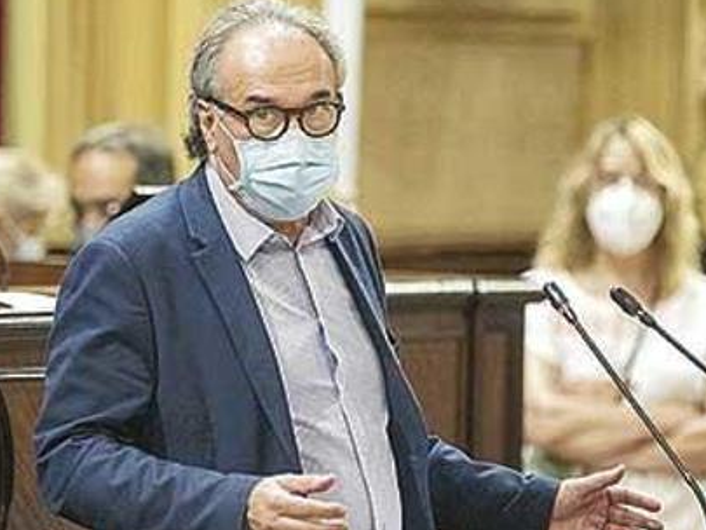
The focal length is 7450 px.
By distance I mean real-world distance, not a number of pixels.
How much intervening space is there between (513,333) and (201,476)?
15.2 ft

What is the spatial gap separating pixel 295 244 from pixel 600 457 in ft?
16.2

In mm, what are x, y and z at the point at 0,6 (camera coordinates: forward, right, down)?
(16983, -802, -590)

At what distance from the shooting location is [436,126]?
20.3 metres

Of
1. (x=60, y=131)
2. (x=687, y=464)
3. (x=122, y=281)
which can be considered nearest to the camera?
(x=122, y=281)

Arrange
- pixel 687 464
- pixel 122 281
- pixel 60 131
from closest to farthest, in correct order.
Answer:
pixel 122 281, pixel 687 464, pixel 60 131

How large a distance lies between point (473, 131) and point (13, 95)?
3.41 meters

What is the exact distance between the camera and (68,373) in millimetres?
8842

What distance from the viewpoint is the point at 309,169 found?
902 cm

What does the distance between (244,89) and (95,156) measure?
264 inches

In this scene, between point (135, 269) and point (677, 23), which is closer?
point (135, 269)

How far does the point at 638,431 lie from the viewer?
1413 cm

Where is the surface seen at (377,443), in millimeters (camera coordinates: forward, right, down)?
(9265, 30, 222)

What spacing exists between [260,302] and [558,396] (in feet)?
17.0

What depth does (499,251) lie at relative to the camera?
64.2 feet

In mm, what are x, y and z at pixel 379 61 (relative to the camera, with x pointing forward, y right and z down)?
(20017, 70, -545)

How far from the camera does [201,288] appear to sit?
29.7ft

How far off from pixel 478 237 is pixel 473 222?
0.91m

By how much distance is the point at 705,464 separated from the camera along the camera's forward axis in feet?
46.6

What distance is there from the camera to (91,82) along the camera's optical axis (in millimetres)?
17687

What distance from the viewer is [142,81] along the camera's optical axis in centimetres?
1772

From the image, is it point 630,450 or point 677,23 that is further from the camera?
point 677,23

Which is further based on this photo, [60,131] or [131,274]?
[60,131]
